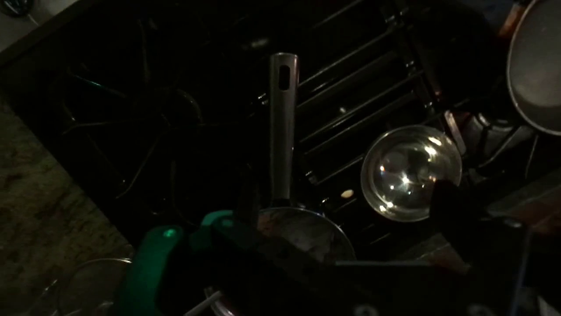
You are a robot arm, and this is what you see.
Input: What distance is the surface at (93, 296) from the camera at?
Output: 21.3 inches
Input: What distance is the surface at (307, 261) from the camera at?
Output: 3.5 inches
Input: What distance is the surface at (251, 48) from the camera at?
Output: 16.4 inches
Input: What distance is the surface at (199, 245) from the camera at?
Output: 4.4 inches
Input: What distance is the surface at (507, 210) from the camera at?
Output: 20.1 inches
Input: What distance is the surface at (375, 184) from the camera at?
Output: 16.3 inches
